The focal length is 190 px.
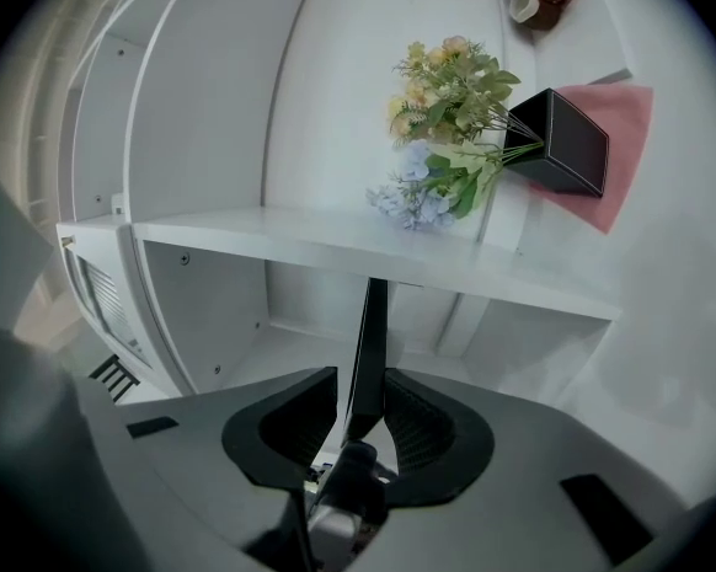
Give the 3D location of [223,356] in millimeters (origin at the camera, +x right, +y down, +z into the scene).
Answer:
(-226, 120, 267)

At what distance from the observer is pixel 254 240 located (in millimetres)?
100

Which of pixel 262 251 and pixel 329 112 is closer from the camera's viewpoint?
pixel 262 251

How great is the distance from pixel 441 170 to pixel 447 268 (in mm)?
183

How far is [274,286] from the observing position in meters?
0.40

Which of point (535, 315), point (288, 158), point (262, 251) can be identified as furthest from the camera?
point (288, 158)

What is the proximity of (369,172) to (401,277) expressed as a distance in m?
0.27

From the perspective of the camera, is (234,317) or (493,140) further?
(234,317)

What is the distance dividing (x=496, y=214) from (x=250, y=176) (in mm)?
448

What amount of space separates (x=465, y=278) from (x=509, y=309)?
0.28m

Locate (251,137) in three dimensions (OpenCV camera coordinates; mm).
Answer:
(-183, -249, 237)

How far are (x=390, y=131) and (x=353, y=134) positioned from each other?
0.211ft

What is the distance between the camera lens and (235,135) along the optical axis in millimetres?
202

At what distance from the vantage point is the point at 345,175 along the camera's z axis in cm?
29.7

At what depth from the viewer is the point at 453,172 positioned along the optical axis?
0.19m

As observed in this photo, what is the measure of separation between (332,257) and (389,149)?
28.5cm

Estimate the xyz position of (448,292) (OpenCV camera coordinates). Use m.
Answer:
(0.186, 0.014, 0.358)

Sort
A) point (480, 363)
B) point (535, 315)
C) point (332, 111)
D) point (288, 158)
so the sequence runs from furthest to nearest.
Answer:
1. point (480, 363)
2. point (288, 158)
3. point (332, 111)
4. point (535, 315)

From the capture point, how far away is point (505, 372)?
25.9 centimetres

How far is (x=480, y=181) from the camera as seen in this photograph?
176 mm

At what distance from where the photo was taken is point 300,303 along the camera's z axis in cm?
40.5

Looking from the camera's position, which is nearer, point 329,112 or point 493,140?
point 493,140

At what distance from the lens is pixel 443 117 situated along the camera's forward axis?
0.604ft
